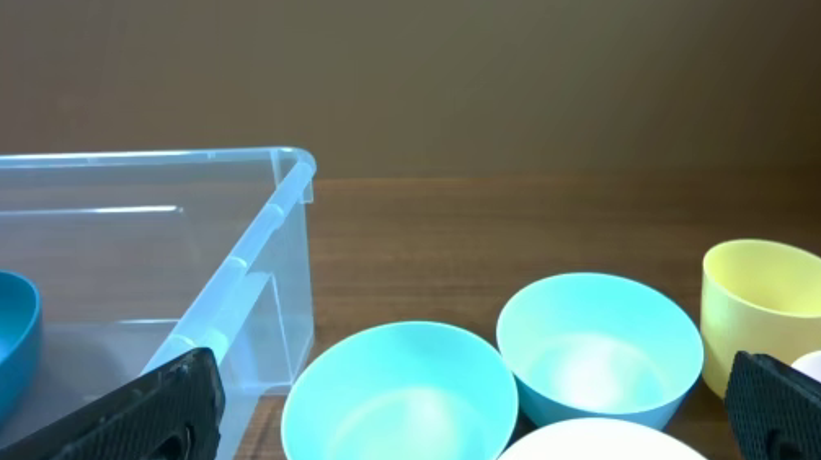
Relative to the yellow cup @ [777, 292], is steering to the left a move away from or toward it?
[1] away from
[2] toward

1

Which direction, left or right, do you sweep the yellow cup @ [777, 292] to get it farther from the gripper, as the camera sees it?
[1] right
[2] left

1

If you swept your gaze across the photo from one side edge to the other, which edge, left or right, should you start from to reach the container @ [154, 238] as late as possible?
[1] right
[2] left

1

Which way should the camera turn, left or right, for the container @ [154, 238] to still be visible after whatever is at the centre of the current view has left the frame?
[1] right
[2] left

2

